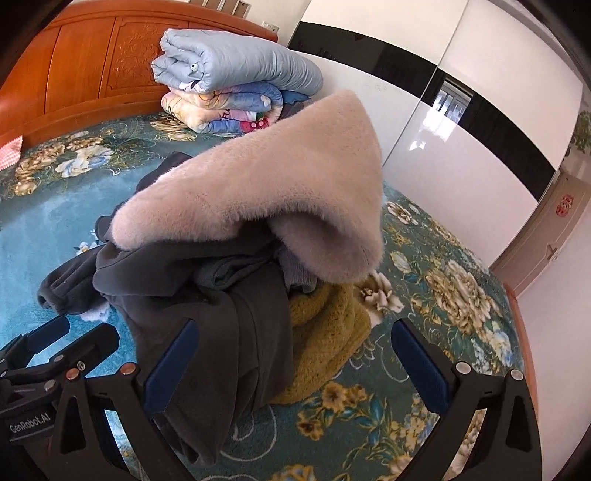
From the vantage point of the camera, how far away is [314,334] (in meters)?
0.253

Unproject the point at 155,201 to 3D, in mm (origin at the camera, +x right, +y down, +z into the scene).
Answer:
(-123, -47, 171)

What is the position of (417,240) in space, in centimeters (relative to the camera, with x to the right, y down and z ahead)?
(43.5, -5.2, 72.0)

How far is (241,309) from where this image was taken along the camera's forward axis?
184 millimetres

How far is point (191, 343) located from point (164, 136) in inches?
32.57

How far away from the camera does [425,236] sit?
77.9 centimetres

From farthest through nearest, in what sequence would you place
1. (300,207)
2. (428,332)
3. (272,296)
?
(428,332) > (272,296) > (300,207)

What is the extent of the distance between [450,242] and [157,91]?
1537 millimetres

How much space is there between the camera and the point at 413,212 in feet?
3.050

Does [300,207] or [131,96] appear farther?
[131,96]

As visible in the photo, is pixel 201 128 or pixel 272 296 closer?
pixel 272 296

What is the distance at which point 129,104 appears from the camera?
62.7 centimetres

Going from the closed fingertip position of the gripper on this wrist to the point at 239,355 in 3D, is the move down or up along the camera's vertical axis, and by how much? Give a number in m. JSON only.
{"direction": "down", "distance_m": 0.043}

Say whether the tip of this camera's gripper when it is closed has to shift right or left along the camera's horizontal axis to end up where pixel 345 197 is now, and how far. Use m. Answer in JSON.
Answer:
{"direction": "right", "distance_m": 0.032}

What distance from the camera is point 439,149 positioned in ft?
3.502

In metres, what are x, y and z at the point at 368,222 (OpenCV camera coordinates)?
(0.051, -0.023, 0.152)

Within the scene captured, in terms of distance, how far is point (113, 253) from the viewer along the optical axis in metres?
0.189

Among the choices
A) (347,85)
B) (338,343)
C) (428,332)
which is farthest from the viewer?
(347,85)

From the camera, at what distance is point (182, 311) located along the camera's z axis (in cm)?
18.2

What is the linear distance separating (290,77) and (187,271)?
0.979 m

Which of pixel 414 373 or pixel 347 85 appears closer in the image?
pixel 414 373

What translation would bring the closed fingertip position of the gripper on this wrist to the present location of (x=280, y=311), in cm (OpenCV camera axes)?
(-1.5, 1.9, 8.9)

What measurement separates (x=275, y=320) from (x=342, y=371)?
15.9 centimetres

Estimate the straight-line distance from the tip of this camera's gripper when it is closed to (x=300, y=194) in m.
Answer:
0.075

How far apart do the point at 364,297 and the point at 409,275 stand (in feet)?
0.673

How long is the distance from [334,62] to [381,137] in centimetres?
63.5

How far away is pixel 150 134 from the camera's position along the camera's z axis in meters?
0.612
